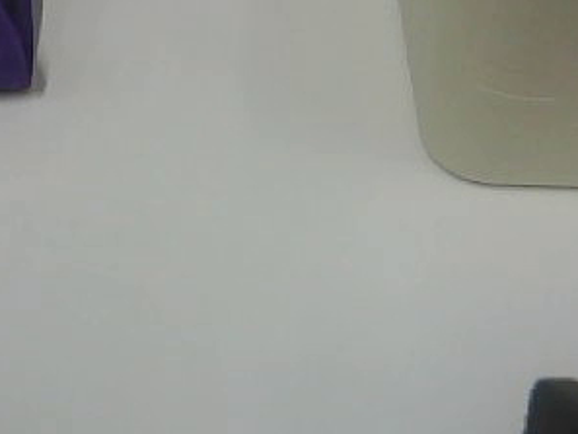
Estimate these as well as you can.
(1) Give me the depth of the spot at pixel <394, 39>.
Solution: approx. 523 millimeters
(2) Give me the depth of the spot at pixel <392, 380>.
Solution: approx. 401 millimeters
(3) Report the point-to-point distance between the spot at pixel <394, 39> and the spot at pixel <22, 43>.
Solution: approx. 194 millimeters
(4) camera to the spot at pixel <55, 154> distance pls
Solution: approx. 456 millimeters
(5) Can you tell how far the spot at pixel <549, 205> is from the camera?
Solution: approx. 464 millimeters
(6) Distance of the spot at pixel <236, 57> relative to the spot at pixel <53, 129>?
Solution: approx. 105 millimeters
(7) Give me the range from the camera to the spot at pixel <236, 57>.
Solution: approx. 507 millimeters
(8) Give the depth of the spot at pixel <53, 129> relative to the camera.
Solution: approx. 466 millimeters
